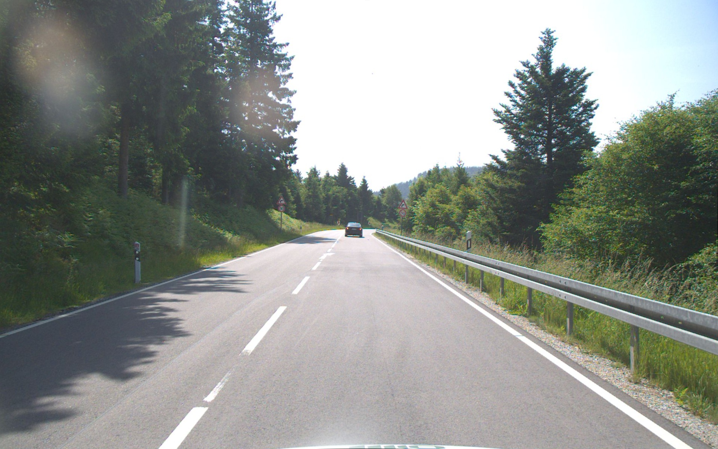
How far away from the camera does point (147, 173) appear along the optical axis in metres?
40.1

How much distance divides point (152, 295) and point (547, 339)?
8461mm

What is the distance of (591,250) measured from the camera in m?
20.4

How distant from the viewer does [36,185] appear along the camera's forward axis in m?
14.7

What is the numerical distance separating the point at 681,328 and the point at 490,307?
5.49 metres

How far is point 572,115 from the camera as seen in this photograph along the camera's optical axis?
113ft

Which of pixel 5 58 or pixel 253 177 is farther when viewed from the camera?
pixel 253 177

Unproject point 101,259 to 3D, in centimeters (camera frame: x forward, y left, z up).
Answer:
(1755, 764, -107)

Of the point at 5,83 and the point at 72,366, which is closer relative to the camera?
the point at 72,366

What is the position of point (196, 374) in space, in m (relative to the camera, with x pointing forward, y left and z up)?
(6.01, 1.68, -1.46)

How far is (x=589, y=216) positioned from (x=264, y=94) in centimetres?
5097

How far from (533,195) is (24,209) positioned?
2628 cm

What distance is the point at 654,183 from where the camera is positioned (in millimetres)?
20251

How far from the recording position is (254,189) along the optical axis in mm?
62459

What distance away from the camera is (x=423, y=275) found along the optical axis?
17666 millimetres

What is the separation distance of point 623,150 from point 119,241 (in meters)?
16.7

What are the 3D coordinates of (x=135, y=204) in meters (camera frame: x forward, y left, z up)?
(26.22, 9.95, 0.68)

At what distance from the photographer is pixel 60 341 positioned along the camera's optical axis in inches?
310

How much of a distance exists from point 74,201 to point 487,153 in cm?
2541

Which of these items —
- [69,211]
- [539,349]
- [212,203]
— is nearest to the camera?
[539,349]

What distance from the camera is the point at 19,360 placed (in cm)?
671

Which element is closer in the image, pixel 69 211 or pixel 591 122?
pixel 69 211

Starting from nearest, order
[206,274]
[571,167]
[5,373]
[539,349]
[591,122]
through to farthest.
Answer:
1. [5,373]
2. [539,349]
3. [206,274]
4. [571,167]
5. [591,122]
